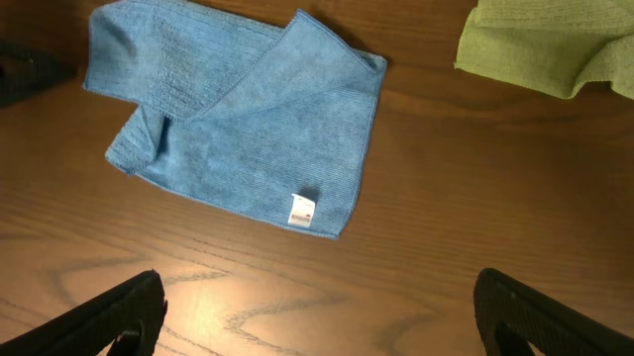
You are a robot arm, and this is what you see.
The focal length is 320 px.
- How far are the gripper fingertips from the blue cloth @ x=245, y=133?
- ~24.0 centimeters.
